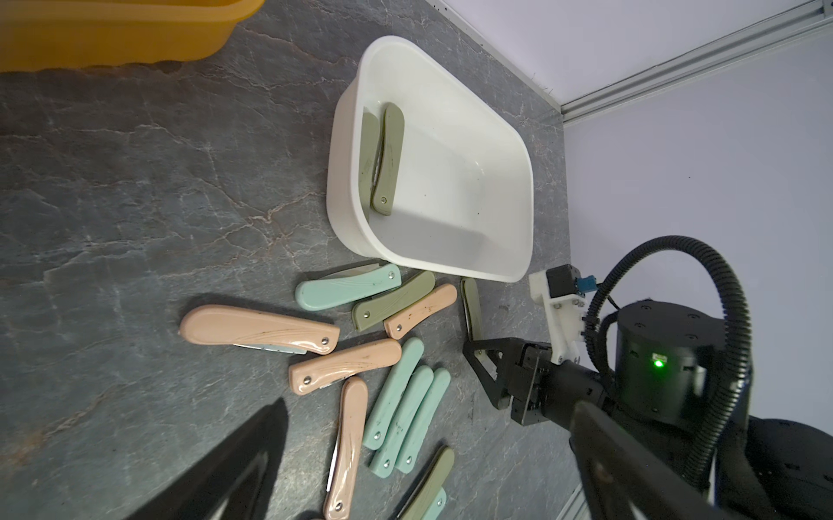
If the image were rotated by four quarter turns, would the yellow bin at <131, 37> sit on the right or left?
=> Left.
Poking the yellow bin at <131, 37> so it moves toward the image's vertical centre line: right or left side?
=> Left.
